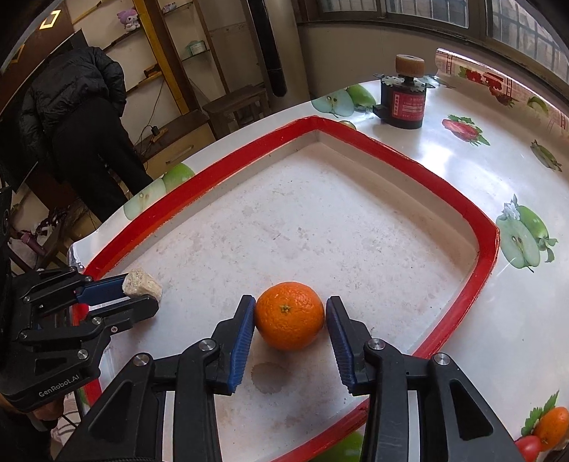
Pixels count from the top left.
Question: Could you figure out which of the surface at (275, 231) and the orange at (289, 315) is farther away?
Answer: The surface at (275, 231).

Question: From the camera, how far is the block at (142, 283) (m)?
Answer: Its depth is about 0.132 m.

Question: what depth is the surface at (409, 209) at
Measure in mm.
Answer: Maybe 156 mm.

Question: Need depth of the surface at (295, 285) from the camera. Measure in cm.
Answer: The surface at (295, 285) sits about 11.2 cm away.

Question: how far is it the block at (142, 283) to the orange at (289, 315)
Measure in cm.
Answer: It comes to 10.6 cm.

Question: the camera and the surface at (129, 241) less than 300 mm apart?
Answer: Yes

